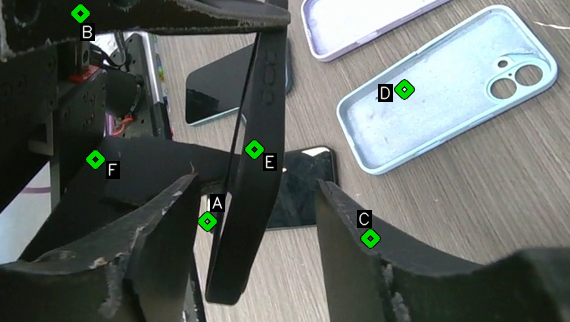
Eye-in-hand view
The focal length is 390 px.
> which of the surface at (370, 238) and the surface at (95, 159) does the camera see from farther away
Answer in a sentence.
The surface at (95, 159) lies farther out.
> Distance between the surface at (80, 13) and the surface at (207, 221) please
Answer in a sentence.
They're about 0.335 meters apart.
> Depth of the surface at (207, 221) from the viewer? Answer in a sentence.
I'd say 0.418 meters.
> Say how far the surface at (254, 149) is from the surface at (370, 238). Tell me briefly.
Just about 0.042 meters.
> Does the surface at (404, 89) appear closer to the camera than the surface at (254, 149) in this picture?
no
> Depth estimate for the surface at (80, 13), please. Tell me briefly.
Maybe 0.101 meters.
